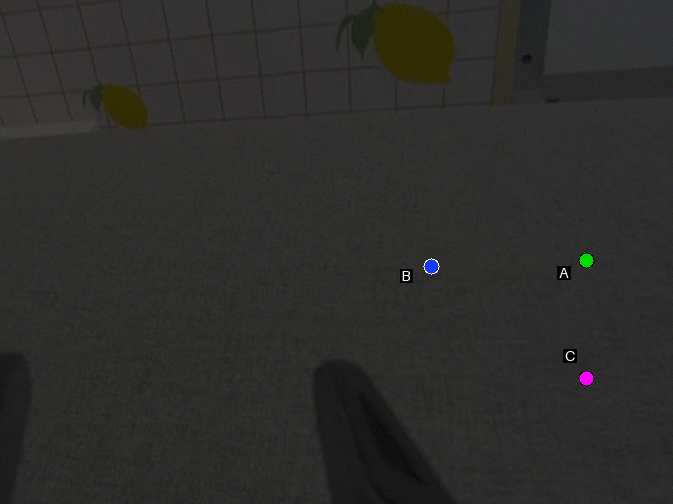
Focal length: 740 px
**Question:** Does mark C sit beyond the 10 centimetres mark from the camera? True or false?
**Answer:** true

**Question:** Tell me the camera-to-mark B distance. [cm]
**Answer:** roughly 24.0 centimetres

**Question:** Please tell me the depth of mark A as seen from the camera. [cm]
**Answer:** roughly 24.0 centimetres

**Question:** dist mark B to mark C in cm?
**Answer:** roughly 5.9 centimetres

